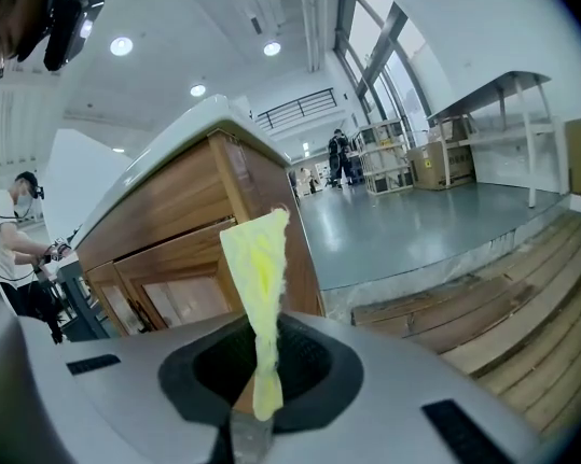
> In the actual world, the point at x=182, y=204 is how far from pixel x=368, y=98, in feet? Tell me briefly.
18 ft
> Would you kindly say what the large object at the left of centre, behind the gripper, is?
It is a wooden cabinet with a pale top.
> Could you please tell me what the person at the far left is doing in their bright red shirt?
The person at the far left is actually wearing a white shirt, not a red one, and has their hands held out in front of them.
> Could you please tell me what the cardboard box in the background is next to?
The cardboard box is next to a light-coloured rack with shelves.
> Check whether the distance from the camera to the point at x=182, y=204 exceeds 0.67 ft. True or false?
False.
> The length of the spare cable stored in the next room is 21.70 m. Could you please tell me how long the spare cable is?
21.70 m
